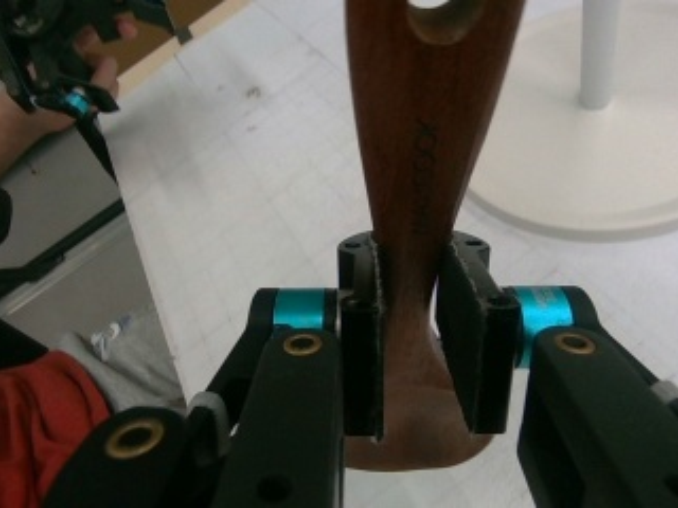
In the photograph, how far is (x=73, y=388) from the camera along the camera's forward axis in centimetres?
42.6

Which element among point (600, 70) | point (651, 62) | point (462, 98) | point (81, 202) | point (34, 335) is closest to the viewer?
point (462, 98)

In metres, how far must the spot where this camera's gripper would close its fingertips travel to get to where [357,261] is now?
0.02

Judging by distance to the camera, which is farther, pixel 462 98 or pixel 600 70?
pixel 600 70

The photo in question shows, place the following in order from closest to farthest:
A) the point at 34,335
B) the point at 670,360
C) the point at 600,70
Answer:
1. the point at 670,360
2. the point at 600,70
3. the point at 34,335

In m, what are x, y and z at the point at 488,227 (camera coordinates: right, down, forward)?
(0.096, -0.017, 0.291)

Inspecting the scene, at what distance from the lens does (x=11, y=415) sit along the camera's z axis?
39.4cm

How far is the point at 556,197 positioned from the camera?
0.27 meters

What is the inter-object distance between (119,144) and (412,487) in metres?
0.47

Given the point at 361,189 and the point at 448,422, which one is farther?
the point at 361,189

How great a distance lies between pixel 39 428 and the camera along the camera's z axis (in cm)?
38.6

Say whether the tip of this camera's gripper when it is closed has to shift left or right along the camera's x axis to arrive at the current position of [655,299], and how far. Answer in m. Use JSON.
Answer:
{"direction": "right", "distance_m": 0.153}

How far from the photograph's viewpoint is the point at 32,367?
45.7 cm

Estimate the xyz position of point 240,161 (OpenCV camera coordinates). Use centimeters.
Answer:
(-8.9, -8.4, 42.6)

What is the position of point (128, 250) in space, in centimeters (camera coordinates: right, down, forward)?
(-65.6, -1.0, 147.0)

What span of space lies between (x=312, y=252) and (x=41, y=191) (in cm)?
191.0

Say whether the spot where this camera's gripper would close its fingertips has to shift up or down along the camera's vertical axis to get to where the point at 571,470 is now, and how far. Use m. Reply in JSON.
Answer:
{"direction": "down", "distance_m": 0.022}

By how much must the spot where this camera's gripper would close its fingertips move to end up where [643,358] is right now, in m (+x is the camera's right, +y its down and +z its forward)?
(0.138, 0.046, 0.110)

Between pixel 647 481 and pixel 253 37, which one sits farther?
pixel 253 37

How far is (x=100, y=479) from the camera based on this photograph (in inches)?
1.91

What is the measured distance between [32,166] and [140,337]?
1.92m

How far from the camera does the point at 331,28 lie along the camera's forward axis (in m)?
0.48

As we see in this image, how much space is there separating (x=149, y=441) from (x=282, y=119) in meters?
0.41

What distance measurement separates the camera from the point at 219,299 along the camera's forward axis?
35.0 cm

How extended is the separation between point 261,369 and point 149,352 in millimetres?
442

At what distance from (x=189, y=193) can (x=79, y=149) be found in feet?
5.82

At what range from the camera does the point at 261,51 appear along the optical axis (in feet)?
1.68
